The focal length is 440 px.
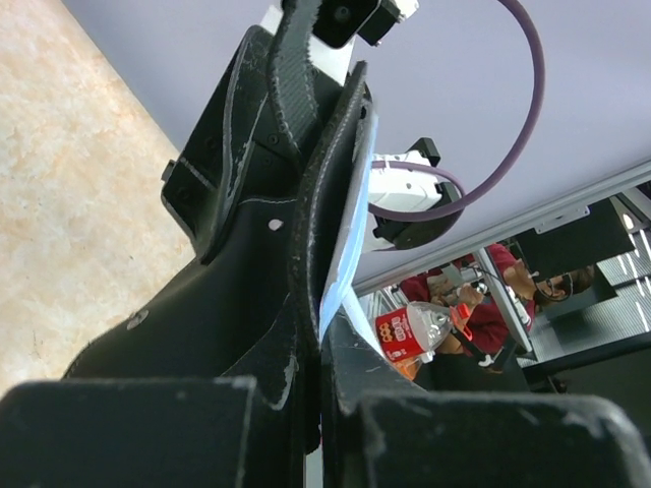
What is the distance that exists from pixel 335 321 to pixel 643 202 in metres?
6.344

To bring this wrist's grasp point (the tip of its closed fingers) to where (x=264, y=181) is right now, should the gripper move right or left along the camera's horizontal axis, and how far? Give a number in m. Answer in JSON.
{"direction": "left", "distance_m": 0.024}

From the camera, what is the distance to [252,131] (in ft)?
0.684

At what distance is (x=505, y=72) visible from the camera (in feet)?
2.507

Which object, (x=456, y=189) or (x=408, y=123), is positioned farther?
(x=408, y=123)

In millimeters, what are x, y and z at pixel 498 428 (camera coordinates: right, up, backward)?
(13, -14, -33)

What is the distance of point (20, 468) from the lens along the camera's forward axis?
3.0cm

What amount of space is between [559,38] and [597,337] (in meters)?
4.721

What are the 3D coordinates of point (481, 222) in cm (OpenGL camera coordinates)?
(32.3, 4.5, -91.8)

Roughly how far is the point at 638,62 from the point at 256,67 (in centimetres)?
78.3

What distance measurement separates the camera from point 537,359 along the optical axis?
4.693m

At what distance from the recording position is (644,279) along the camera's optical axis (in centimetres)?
472.8

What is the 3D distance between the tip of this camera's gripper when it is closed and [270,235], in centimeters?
4.0

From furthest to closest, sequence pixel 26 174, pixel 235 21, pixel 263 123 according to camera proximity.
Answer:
pixel 235 21, pixel 26 174, pixel 263 123

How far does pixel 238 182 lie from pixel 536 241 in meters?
0.996

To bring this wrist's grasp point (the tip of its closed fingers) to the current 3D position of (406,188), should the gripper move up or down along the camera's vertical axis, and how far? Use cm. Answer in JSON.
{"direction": "up", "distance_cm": 7.8}

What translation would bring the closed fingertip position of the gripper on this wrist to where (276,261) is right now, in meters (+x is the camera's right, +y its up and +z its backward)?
(-0.015, 0.012, -0.019)

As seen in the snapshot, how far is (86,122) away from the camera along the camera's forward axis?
2.225 ft

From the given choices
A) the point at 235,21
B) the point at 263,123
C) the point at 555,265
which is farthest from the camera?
the point at 555,265

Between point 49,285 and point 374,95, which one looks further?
point 374,95

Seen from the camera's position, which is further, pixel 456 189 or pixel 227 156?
pixel 456 189

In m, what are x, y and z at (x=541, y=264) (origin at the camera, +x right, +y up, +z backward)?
(0.505, -0.049, -1.037)

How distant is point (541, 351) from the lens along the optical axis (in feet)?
15.457

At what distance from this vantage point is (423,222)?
1.713 feet

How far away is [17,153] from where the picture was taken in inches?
21.68

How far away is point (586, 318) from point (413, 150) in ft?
16.605

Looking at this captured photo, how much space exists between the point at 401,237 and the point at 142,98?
64.1 centimetres
